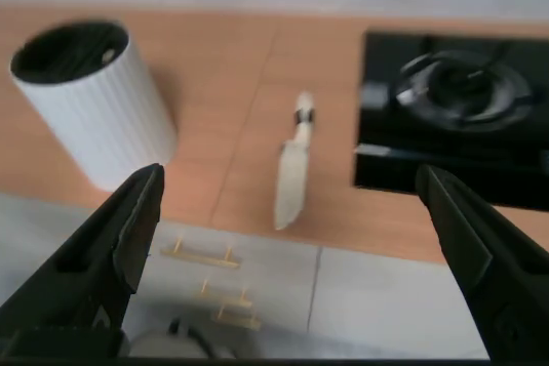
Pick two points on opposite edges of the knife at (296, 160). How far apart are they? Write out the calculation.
Physical size ~ 4.0 cm
Edge pixels: (280, 159), (307, 162)
Apparent size = sqrt((307 - 280)**2 + (162 - 159)**2) = 27 px
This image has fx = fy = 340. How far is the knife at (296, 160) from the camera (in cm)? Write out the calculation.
Depth = focal length * physical size / apparent size = 340 * 4.0 / 27 = 50.4 cm
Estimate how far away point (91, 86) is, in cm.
38.5
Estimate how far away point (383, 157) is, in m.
0.504
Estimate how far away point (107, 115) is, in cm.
41.8
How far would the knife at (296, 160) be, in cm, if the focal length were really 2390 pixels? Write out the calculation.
Depth = focal length * physical size / apparent size = 2390 * 4.0 / 27 = 354.1 cm
